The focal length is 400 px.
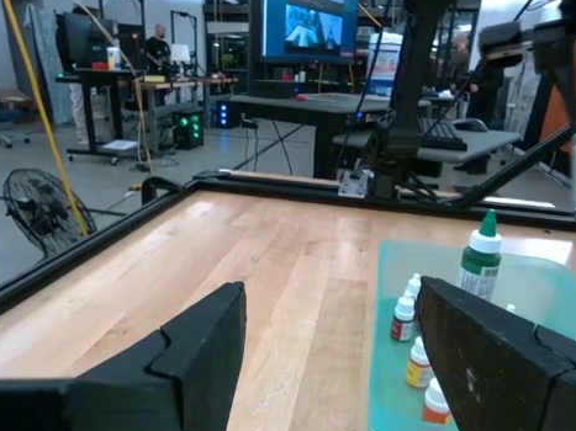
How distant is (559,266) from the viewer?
0.403m

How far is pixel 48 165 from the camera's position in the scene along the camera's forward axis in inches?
159.70

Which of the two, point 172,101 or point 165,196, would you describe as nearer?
point 165,196

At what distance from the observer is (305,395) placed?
312 mm

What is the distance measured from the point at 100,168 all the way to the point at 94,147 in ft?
1.141

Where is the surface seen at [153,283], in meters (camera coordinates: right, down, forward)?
(-0.156, 0.080, 0.463)

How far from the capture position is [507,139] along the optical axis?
1219 millimetres

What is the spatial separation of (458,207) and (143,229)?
0.538 meters

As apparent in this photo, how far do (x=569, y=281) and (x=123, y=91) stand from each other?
466.8 cm

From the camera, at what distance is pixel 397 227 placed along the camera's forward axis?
0.669m

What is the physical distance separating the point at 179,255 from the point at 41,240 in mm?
1858

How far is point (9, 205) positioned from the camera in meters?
1.975

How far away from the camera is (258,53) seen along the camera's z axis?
125.6 cm

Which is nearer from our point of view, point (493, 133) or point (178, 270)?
point (178, 270)

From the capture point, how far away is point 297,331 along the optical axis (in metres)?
0.392

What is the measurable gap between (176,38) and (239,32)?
2.380 ft

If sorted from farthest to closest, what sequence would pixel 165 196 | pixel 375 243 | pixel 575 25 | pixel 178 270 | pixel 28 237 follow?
1. pixel 28 237
2. pixel 165 196
3. pixel 375 243
4. pixel 178 270
5. pixel 575 25

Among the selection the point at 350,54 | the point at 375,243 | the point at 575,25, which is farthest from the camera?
the point at 350,54

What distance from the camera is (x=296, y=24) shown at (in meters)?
1.336

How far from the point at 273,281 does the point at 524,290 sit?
0.280 meters

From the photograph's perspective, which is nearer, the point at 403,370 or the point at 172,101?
the point at 403,370

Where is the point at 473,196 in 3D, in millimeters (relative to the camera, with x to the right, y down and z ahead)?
(330, -34, 707)

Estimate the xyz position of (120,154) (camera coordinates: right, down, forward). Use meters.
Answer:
(-1.847, -0.671, 4.408)
